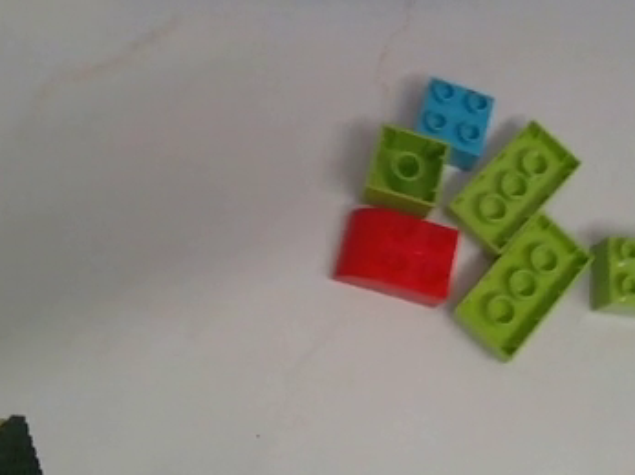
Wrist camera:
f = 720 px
<question>If the gripper was sweeping rightward in the camera view to line up with the green lego at pixel (634, 276) and stopped now, which describes its error, overshot or stopped short?</question>
<answer>Stopped short.</answer>
<question>If the camera were level and pointing due south, would the lime-green lego at pixel (531, 276) be toward the east or west?</question>
<answer>West.</answer>
<question>Suppose the robot spins its wrist half a turn around the camera's viewing axis. Would the lime-green lego at pixel (531, 276) then appear left or right of the red sloped lego at pixel (398, 254)?</question>
<answer>Left.</answer>
<question>Turned a quarter turn counterclockwise, would the red sloped lego at pixel (398, 254) sit above the green lego at pixel (634, 276) in the picture?</question>
<answer>No.</answer>
